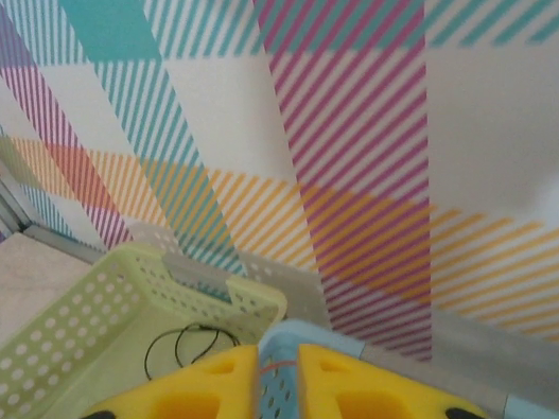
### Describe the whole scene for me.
A light green plastic basket with a thin dark cord in it sits in front of a white surface patterned with crossing striped bands in teal, purple and orange. Part of a light blue plastic item is next to the basket. Yellow gripper fingers show at the bottom edge of the view.

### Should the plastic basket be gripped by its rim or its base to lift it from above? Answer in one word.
Rim

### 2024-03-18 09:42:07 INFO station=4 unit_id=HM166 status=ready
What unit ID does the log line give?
The unit ID in the log line is HM166.

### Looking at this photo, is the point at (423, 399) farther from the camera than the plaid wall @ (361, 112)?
nope

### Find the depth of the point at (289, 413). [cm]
It's about 31.2 centimetres away.

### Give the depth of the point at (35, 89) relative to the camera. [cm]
About 40.1 centimetres from the camera.

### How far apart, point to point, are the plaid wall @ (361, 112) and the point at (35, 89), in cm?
Straight line: 34.2 centimetres.

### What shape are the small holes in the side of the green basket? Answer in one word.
Round

